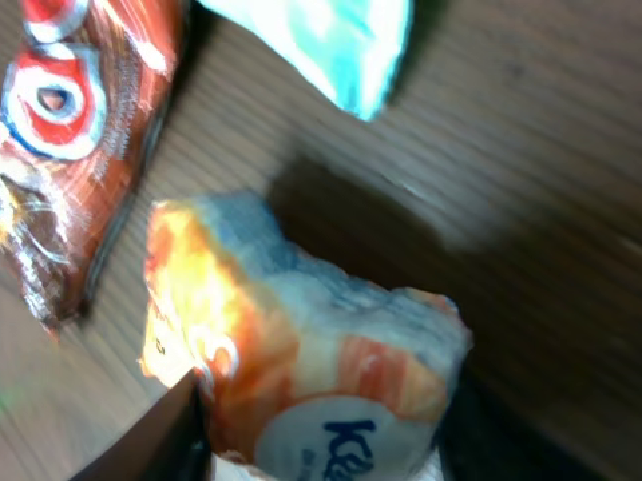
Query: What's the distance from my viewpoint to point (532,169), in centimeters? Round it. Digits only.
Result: 8
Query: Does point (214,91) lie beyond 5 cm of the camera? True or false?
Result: true
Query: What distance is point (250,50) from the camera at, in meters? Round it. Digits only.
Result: 0.11
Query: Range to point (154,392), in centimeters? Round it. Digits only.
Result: 14
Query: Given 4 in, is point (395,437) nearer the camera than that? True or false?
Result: true
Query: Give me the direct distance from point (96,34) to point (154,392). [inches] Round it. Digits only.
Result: 4
